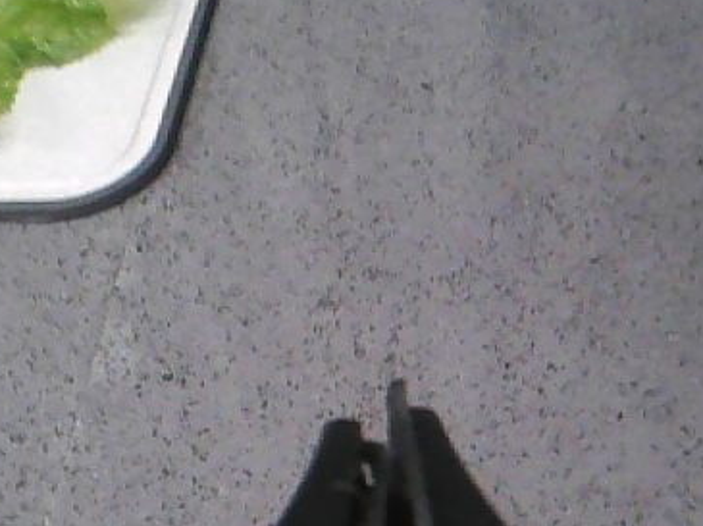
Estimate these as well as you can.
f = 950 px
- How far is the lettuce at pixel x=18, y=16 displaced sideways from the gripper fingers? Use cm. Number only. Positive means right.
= -17.5
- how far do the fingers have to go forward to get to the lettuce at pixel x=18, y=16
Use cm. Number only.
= 37.2
